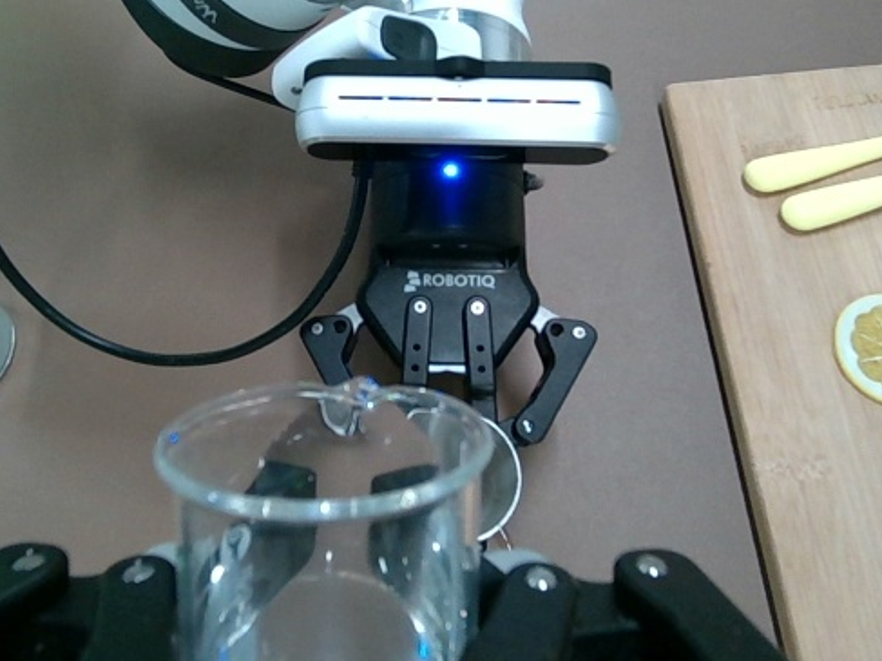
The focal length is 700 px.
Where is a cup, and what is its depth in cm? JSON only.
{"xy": [370, 471], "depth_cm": 15.6}
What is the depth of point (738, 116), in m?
0.42
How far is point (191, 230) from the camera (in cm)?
45.6
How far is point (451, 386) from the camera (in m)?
0.31
